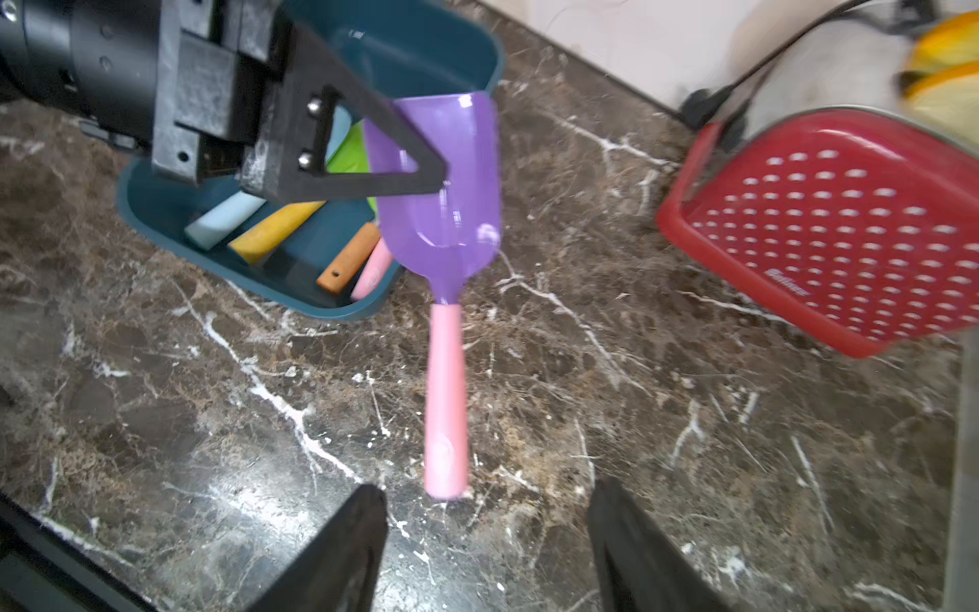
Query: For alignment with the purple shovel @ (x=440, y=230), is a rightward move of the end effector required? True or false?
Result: false
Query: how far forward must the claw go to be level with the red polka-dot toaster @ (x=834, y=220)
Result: 22.9 centimeters
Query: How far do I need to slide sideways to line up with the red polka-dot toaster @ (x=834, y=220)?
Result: right by 29.1 centimeters
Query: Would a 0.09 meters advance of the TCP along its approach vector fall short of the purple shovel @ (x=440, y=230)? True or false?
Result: true
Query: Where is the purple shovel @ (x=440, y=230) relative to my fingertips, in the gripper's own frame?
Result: left by 2.8 centimeters, then up by 3.7 centimeters, then forward by 12.4 centimeters
